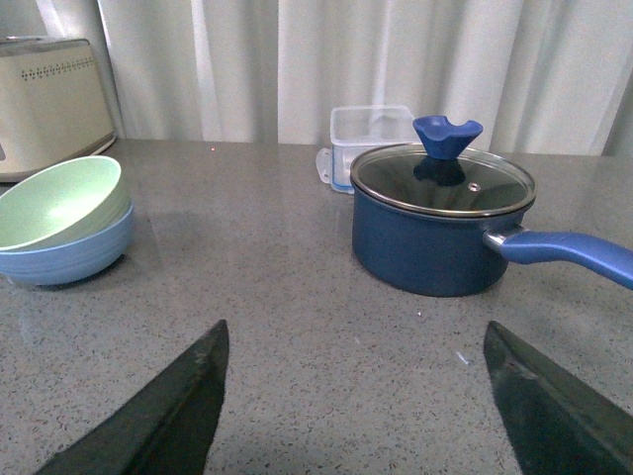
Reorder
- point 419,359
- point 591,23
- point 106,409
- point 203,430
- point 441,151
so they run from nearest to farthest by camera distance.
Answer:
point 203,430
point 106,409
point 419,359
point 441,151
point 591,23

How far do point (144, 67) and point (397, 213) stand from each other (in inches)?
23.49

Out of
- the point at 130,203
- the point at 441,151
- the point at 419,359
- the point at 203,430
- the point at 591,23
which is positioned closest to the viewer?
the point at 203,430

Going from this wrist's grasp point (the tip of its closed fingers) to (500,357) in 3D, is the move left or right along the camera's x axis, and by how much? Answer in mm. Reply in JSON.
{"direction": "right", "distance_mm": 36}

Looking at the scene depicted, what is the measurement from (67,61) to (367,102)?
0.489 meters

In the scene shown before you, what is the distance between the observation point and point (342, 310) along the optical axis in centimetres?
33.8

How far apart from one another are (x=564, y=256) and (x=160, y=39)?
70.5 cm

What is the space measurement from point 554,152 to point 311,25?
0.487m

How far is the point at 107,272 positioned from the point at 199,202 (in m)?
0.169

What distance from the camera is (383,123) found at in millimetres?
710

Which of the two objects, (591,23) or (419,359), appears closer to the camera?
(419,359)

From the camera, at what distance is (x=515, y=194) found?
334mm

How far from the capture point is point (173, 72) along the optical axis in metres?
0.715

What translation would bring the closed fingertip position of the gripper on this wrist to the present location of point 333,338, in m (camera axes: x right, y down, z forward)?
(0.005, 0.053, 0.209)

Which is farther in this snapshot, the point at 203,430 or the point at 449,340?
the point at 449,340

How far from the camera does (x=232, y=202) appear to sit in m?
0.522

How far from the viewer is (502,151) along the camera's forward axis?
0.730 m

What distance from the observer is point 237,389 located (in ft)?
0.883

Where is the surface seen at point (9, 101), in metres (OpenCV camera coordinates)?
(-0.405, -0.186, 0.514)

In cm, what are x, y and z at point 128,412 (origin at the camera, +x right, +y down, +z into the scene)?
(-3.3, 2.9, 6.7)

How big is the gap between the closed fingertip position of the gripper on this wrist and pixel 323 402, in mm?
181

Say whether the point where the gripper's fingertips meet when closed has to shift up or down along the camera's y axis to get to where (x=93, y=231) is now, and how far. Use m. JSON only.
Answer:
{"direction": "up", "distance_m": 0.032}

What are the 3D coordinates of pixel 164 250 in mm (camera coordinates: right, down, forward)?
(-163, 9, 421)

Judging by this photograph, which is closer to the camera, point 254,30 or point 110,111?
point 254,30

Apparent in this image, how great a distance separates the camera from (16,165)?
21.60 inches

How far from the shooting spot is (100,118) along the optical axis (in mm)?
694

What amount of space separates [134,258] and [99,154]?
39.1cm
